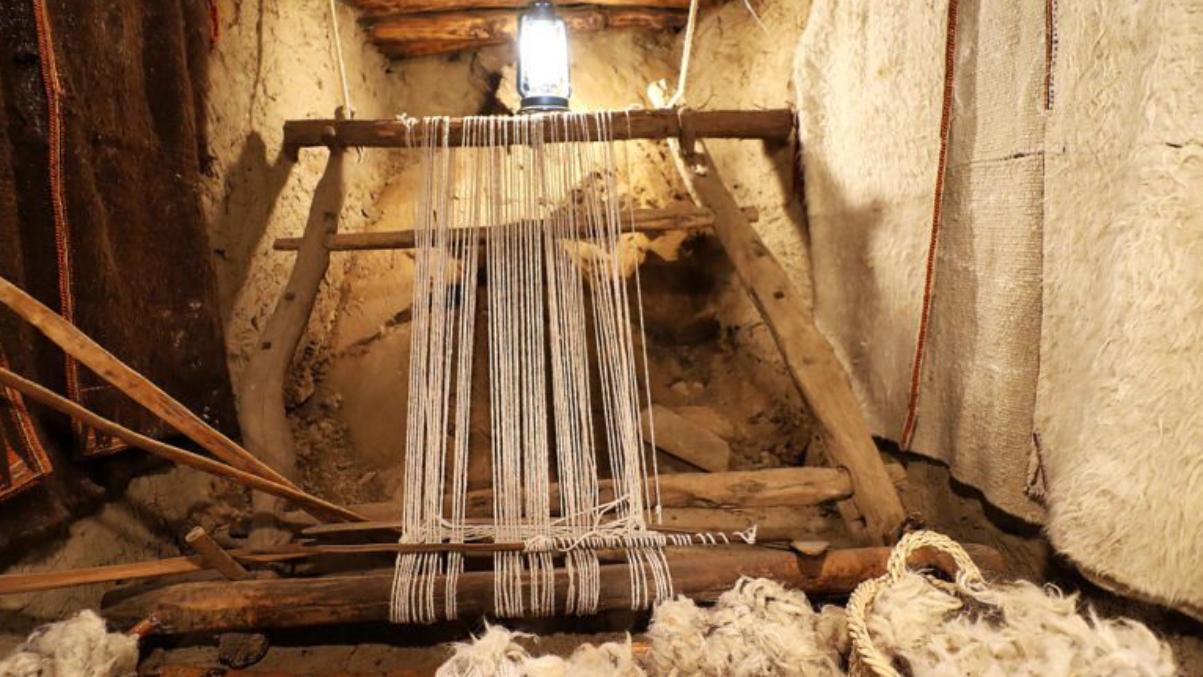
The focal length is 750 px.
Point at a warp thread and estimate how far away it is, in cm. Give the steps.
Location: (536, 365)
Edge pixels: (517, 120), (531, 611)
Apparent size = sqrt((531 - 517)^2 + (611 - 120)^2) = 491 px
True size ≈ 109.7 cm
Distance = focal length * true size / apparent size = 750 * 109.7 / 491 = 167.6 cm
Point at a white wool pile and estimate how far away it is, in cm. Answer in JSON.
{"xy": [1048, 671], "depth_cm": 91.6}
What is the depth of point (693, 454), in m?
2.104
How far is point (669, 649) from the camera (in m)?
1.250
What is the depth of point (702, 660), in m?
1.244
